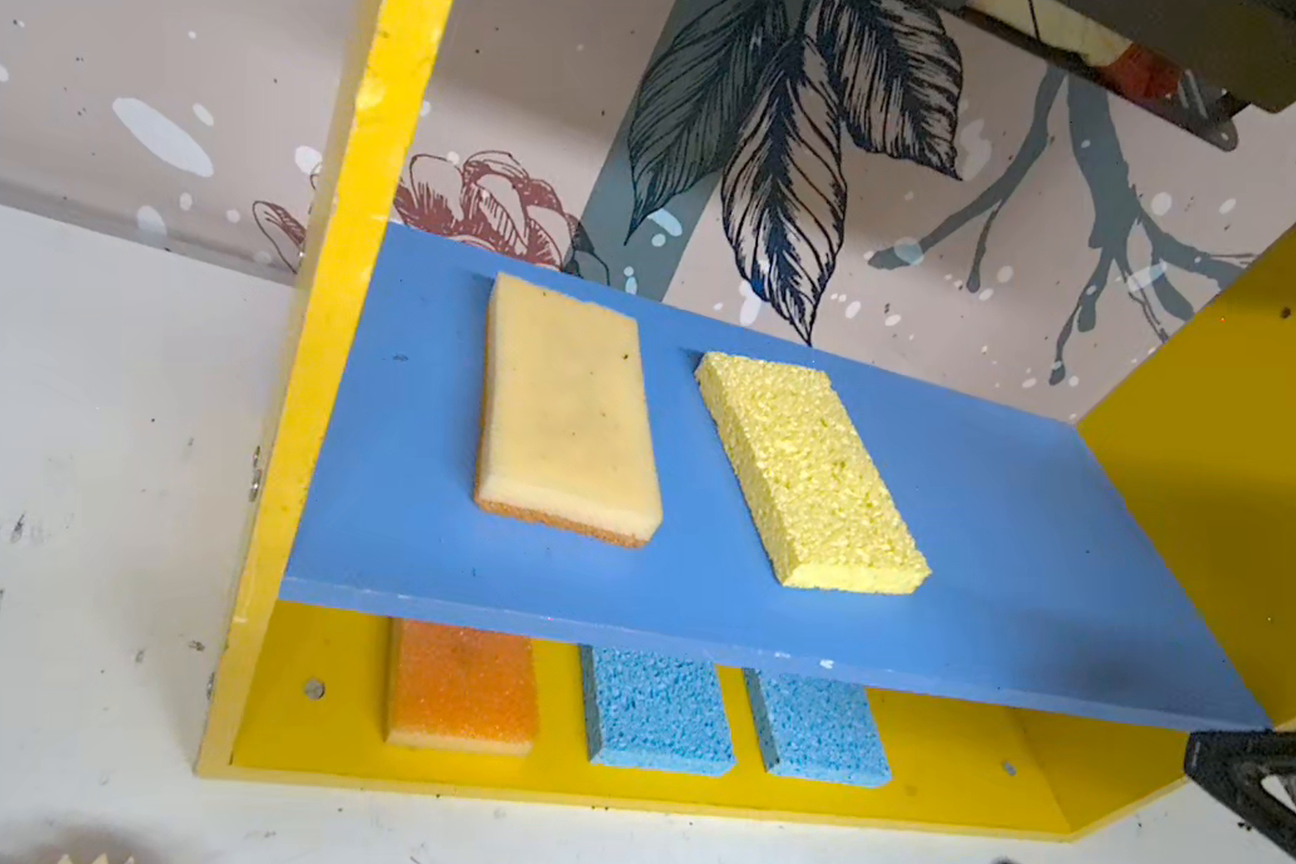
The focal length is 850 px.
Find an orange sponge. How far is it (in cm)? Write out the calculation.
Position in the image: (458, 675)
Edges: (389, 682), (534, 693)
Size in pixels = sqrt((534 - 389)^2 + (693 - 682)^2) = 145 px
Actual size: about 6.9 cm
Depth = focal length * actual size / size in pixels = 850 * 6.9 / 145 = 40.4 cm
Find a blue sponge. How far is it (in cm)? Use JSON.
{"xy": [659, 727], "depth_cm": 42.9}
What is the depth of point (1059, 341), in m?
0.72
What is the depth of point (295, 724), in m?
0.37
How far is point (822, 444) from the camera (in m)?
0.41
